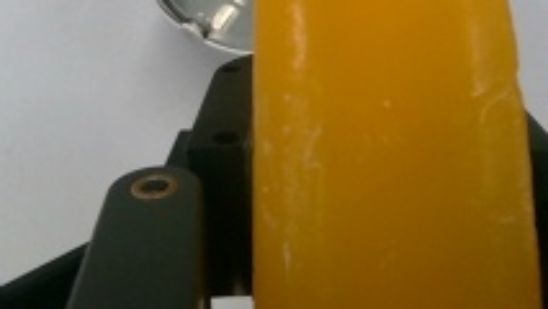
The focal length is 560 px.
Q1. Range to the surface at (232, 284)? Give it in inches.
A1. Measured from the camera, the surface at (232, 284) is 3.4 in away.

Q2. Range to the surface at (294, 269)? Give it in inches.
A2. Measured from the camera, the surface at (294, 269) is 2.7 in away.

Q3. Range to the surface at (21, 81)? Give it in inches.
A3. Measured from the camera, the surface at (21, 81) is 9.6 in away.

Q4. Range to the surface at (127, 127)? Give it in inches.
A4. Measured from the camera, the surface at (127, 127) is 9.3 in away.

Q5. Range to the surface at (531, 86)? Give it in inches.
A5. Measured from the camera, the surface at (531, 86) is 9.1 in away.

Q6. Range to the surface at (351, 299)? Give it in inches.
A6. Measured from the camera, the surface at (351, 299) is 2.7 in away.

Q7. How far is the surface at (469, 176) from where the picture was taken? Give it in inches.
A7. The estimated depth of the surface at (469, 176) from the camera is 2.7 in.

